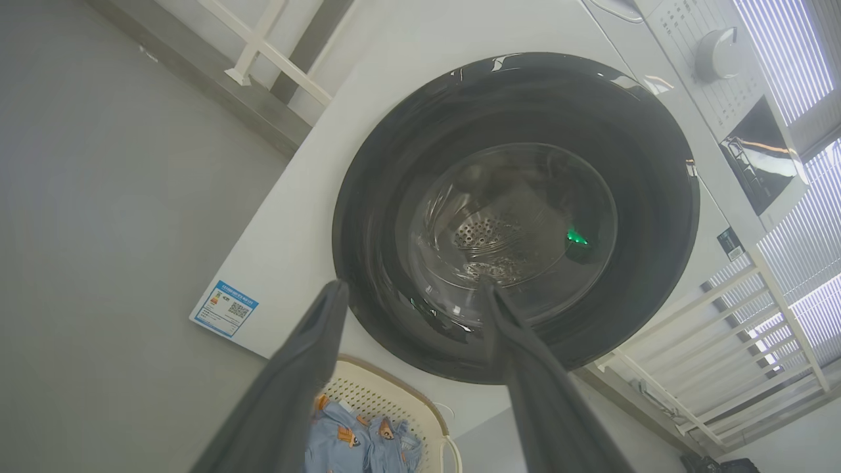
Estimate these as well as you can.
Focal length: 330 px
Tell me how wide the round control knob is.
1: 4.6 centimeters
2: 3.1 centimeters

1

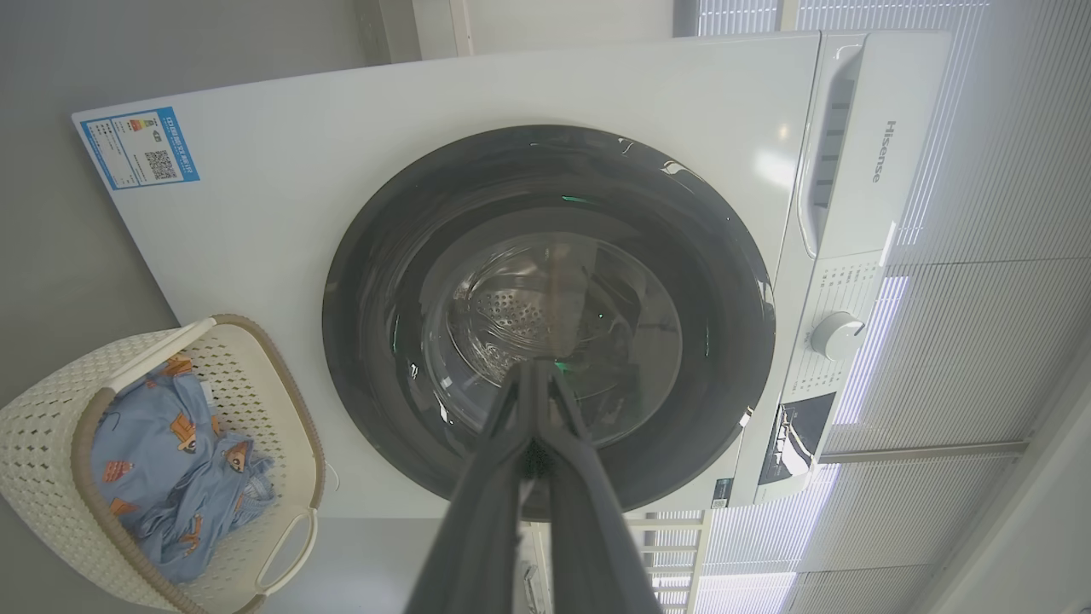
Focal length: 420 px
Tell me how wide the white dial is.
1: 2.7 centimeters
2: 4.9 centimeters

2

